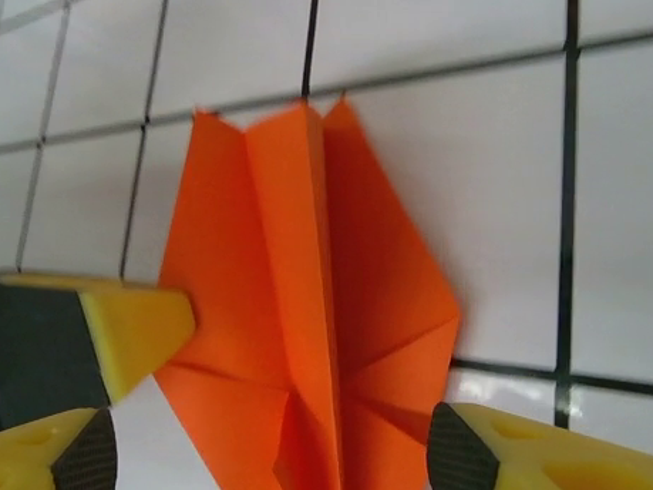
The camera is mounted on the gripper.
Q1. gripper has to go right for the paper plane at (305, 308)? Yes or no?
A1. yes

Q2. Robot, how far forward along the gripper's pointing direction is the paper plane at (305, 308) from your fingertips in inches?
A2. 3.2 inches

